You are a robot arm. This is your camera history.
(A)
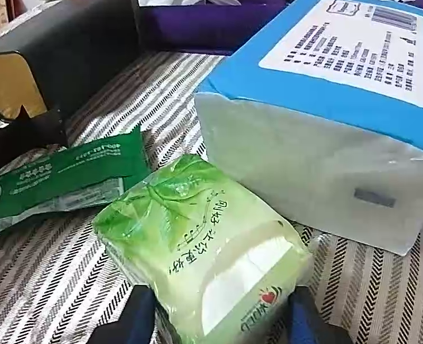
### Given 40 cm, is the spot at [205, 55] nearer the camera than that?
yes

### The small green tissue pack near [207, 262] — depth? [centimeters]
11.3

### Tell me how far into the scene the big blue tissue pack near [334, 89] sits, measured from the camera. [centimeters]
11.2

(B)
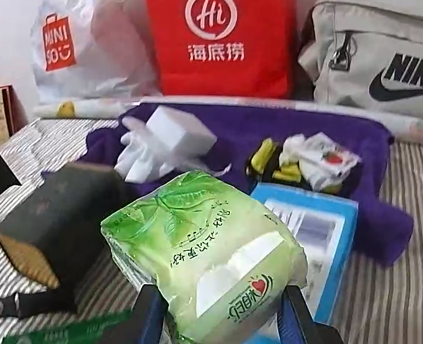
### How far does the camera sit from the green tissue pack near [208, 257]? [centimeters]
11.5

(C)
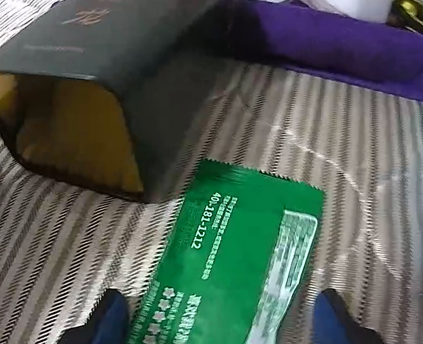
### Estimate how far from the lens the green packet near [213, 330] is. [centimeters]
11.1

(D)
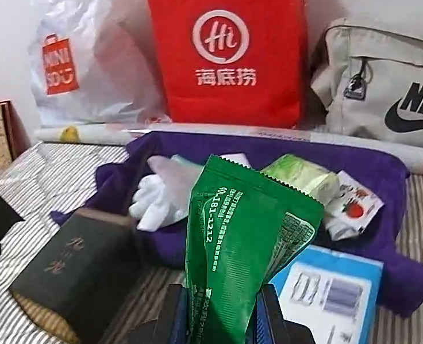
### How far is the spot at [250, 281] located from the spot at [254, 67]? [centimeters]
45.3

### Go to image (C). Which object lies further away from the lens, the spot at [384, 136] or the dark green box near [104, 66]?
spot at [384, 136]

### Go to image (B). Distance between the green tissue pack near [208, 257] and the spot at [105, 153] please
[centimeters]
36.1

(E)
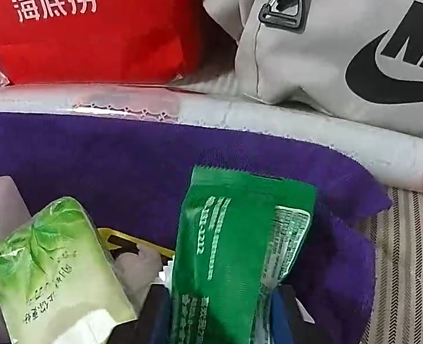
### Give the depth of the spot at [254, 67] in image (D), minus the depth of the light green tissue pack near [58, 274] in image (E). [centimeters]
39.5

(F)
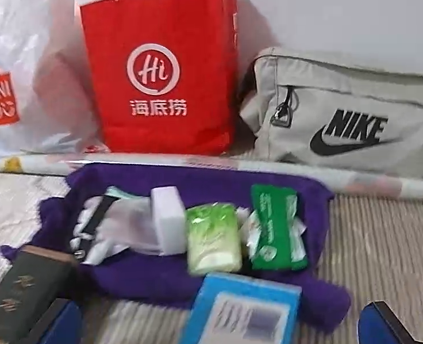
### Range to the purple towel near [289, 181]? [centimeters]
47.5

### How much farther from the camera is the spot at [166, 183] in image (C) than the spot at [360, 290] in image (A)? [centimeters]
3.2

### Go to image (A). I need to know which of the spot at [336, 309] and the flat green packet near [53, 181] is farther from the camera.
flat green packet near [53, 181]

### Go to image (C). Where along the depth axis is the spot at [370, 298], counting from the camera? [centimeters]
11.7

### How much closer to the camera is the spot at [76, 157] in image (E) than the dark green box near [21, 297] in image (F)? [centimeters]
5.7

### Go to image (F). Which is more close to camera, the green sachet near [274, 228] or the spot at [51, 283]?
spot at [51, 283]

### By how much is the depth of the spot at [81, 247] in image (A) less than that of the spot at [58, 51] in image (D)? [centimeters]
37.8

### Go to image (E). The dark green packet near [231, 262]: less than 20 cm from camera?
yes

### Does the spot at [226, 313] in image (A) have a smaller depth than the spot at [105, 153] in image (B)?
yes

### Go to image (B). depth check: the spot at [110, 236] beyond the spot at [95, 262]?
no

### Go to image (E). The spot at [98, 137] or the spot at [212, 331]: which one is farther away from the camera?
spot at [98, 137]

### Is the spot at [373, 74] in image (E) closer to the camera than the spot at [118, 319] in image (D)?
yes

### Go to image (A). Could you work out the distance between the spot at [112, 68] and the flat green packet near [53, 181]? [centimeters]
11.6

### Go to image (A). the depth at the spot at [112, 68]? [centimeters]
26.1

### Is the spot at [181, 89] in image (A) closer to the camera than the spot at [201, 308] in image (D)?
no

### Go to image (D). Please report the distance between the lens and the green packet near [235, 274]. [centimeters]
10.9

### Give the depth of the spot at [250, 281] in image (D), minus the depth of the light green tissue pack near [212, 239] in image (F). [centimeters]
-25.8

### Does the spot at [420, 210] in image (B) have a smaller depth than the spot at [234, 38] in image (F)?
yes

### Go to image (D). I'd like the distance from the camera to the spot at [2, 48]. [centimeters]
77.4

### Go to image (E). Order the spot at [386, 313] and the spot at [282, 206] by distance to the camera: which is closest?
spot at [282, 206]

